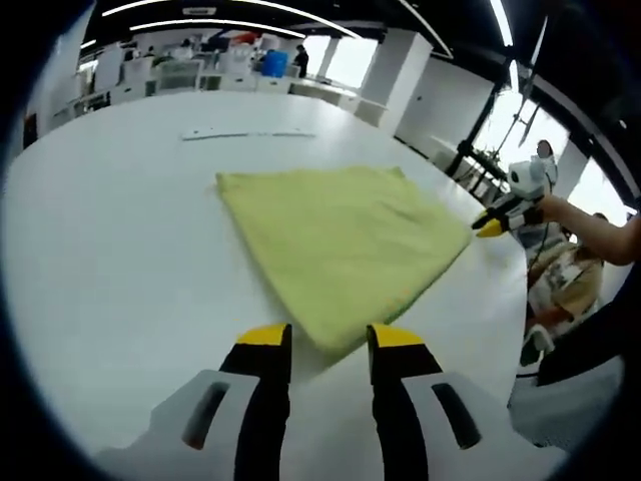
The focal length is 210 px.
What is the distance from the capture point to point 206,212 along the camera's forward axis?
0.604 ft

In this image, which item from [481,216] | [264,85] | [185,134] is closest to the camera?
[185,134]

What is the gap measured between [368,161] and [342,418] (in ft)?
1.41

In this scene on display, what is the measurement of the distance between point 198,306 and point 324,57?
671.0cm

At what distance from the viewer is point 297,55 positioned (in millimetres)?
3281

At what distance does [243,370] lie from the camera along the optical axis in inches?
2.53

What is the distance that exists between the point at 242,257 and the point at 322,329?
0.278 feet

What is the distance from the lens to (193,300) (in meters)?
0.12

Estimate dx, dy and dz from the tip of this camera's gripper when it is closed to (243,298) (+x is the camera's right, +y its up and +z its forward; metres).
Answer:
(-0.059, 0.006, 0.015)

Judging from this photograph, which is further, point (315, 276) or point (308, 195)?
point (308, 195)

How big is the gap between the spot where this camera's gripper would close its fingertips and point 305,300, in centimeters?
3.1

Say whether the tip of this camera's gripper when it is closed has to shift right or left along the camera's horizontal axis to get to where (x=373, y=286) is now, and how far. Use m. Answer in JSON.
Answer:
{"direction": "right", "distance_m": 0.041}

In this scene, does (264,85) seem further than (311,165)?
Yes

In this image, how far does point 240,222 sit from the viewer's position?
7.29 inches

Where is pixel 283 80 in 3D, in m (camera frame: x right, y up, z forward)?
(-0.511, 1.734, 1.890)

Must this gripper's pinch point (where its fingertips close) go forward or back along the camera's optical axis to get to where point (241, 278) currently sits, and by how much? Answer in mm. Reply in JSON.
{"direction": "forward", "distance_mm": 26}

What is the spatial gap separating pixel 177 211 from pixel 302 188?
151 mm

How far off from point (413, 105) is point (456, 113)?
3.494 feet

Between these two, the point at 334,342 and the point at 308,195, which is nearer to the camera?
the point at 334,342

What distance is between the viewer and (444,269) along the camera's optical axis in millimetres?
238

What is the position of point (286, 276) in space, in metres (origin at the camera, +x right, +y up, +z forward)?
(-0.033, -0.031, 0.160)

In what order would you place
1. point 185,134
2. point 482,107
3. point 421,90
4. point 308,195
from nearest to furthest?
point 308,195 → point 185,134 → point 482,107 → point 421,90

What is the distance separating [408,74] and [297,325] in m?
4.73

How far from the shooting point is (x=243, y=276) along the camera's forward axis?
15.2 cm

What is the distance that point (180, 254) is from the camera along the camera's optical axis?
0.14 metres

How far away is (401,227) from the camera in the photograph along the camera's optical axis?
10.68 inches

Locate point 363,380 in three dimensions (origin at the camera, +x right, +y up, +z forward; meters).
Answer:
(0.023, -0.098, 0.119)
